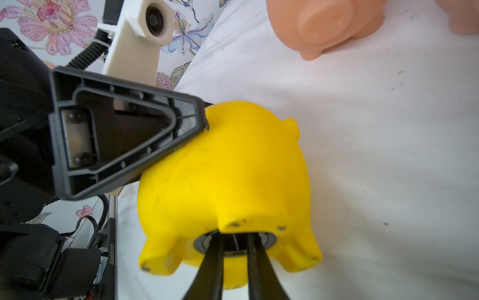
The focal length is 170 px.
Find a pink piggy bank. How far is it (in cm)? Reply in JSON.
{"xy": [311, 25], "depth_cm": 13.0}
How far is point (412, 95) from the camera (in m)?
0.111
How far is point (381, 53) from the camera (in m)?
0.136
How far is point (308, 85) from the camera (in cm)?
17.2
